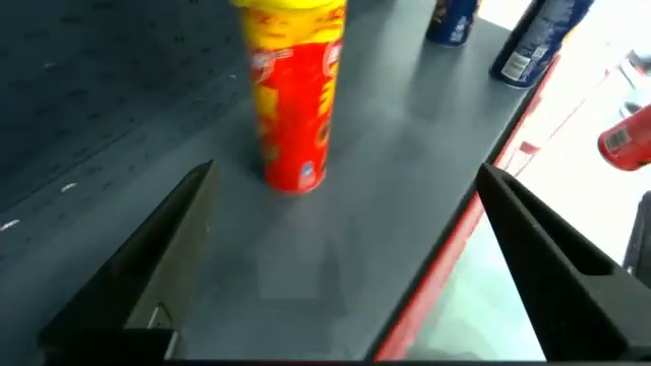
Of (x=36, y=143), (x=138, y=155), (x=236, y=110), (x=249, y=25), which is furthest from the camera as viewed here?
(x=236, y=110)

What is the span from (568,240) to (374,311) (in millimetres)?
220

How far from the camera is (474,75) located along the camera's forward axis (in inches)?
19.04

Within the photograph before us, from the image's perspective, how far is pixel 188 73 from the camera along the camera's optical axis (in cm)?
34.8

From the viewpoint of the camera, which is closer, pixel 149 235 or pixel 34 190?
pixel 149 235

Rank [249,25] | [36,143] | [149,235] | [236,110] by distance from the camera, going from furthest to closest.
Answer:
1. [236,110]
2. [36,143]
3. [249,25]
4. [149,235]

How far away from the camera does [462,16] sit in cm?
47.1

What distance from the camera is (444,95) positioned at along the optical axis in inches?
17.94

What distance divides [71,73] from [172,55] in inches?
3.55

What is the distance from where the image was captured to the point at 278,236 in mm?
326

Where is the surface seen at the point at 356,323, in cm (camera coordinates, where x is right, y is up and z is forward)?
(2.6, -11.3, 28.2)

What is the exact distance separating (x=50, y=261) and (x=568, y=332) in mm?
386

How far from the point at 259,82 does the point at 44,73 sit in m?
0.161

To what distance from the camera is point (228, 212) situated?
13.34 inches

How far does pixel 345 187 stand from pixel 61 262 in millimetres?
280

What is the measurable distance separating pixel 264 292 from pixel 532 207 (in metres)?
0.242

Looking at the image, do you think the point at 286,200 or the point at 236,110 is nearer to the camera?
the point at 286,200

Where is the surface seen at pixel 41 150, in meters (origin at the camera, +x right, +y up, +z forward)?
(-0.235, 0.033, 0.271)

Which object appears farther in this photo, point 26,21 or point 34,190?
point 34,190

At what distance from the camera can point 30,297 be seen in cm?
28.5

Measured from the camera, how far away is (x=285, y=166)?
316mm

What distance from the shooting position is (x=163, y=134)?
362 mm

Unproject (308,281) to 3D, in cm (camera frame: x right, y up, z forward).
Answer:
(-1.5, -8.2, 30.2)
